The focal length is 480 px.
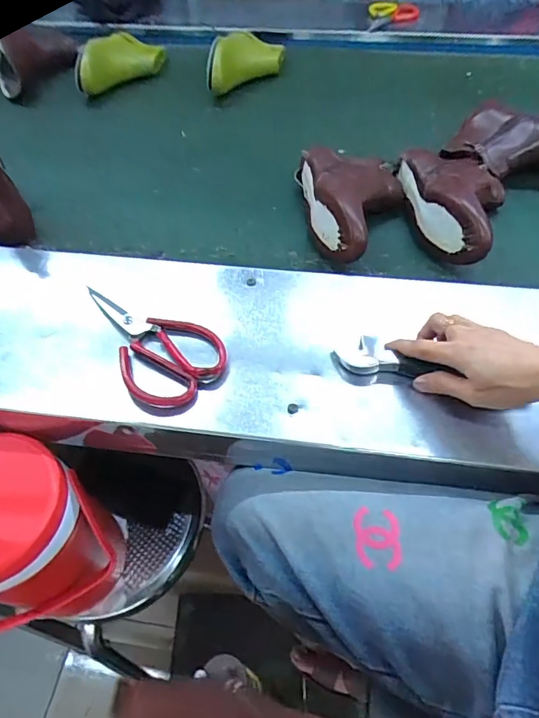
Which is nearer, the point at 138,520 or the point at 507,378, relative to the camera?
the point at 507,378

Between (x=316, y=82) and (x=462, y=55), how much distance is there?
323 mm

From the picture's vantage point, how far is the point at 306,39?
1.000 metres

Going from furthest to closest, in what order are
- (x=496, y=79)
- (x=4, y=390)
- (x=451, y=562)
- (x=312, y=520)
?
(x=496, y=79), (x=4, y=390), (x=312, y=520), (x=451, y=562)

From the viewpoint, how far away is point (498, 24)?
108.3 cm

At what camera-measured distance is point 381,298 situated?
0.606 metres

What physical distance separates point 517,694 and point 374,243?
51.8 centimetres

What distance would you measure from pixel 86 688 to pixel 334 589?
83.8cm

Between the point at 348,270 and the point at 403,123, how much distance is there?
82.2 centimetres

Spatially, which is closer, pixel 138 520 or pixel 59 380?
pixel 59 380

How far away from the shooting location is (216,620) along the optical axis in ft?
3.323

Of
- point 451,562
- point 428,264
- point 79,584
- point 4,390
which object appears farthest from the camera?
point 428,264

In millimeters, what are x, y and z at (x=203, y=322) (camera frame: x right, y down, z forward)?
(-74, -41, 533)

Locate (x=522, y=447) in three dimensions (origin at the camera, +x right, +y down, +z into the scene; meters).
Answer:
(0.231, 0.081, 0.436)

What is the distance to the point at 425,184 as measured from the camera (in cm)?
64.6

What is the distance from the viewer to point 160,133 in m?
0.827

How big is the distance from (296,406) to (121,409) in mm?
172

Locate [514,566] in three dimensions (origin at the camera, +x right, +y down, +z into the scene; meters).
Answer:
(0.199, 0.168, 0.388)

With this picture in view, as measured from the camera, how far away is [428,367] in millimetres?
467

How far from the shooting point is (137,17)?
0.997 m

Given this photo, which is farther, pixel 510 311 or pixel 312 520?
pixel 510 311

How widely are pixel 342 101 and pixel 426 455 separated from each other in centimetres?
97.1

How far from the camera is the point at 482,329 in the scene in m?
0.434
